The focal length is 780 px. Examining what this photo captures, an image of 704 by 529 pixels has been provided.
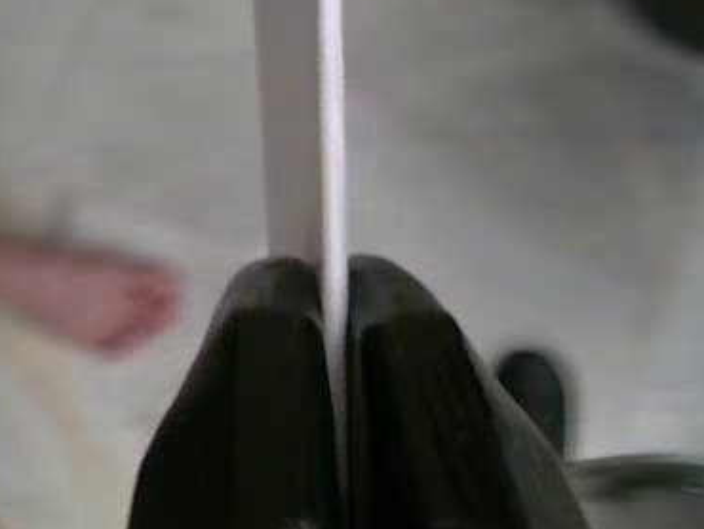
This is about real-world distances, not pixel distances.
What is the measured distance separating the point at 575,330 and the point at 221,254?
12.19 inches

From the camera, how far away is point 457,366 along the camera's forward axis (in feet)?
0.224

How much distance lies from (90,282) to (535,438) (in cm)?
66.3

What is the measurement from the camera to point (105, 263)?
0.699 m

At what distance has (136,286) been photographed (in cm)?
69.2

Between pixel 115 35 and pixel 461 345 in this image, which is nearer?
pixel 461 345

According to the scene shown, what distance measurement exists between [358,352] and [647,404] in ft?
2.122

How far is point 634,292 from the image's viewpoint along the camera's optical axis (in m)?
0.668

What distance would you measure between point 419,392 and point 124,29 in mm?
762

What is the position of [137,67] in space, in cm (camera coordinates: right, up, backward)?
(-21.1, 19.4, -74.4)

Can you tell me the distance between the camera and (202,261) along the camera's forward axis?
2.305ft

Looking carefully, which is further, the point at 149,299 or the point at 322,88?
the point at 149,299

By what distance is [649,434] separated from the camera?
666mm

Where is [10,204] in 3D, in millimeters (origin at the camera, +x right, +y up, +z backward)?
(-346, 60, -756)

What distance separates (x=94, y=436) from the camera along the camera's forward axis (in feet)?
2.347

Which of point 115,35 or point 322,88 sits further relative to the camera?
point 115,35

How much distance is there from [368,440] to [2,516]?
0.781m

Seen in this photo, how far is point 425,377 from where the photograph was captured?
2.63 inches

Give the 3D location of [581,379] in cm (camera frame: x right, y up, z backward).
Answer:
(18.7, -9.4, -67.3)

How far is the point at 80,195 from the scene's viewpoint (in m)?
0.741

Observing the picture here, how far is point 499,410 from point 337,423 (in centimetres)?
1.6
